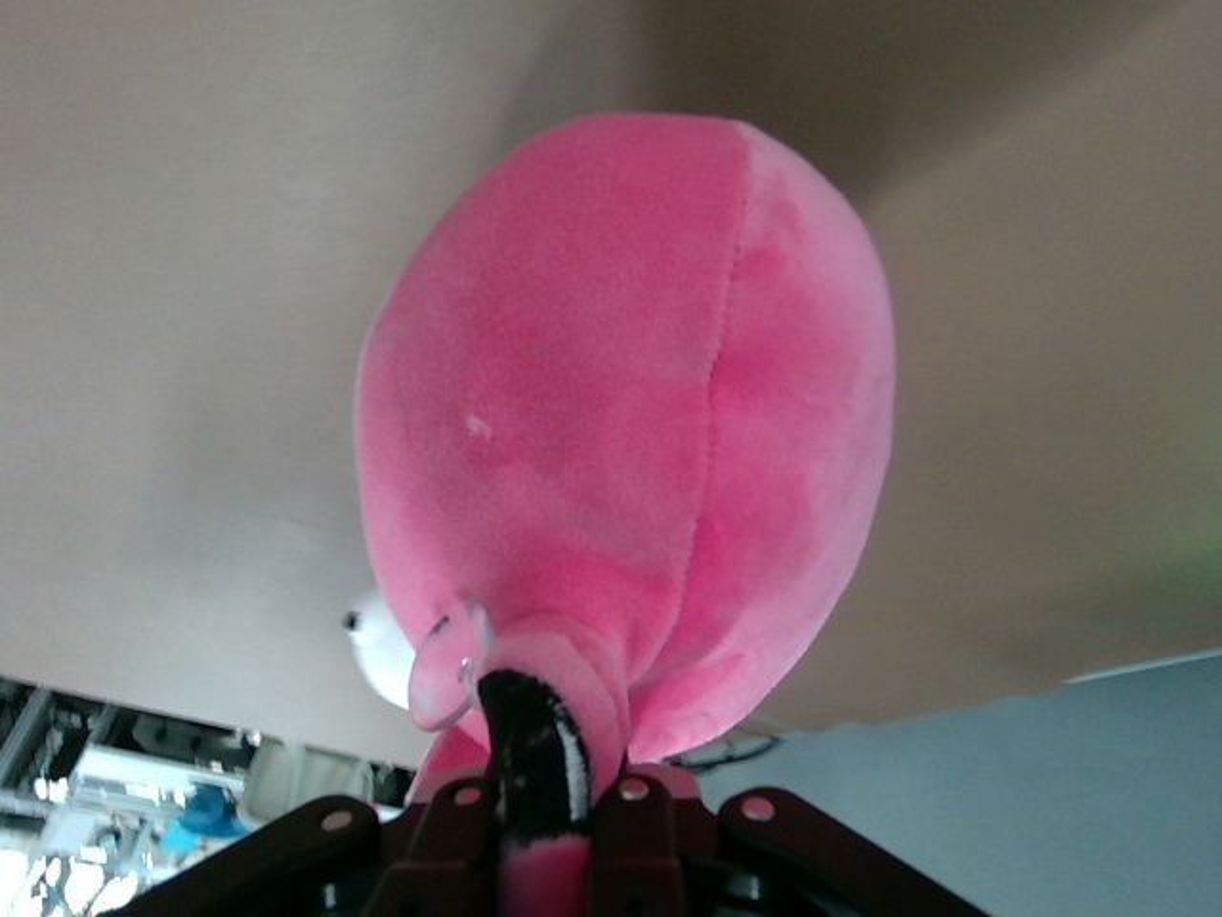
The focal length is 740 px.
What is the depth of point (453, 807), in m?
0.114
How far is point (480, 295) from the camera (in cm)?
15.1
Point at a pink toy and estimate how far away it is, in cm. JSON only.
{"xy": [640, 421], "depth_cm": 14.0}
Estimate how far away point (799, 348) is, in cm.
14.6
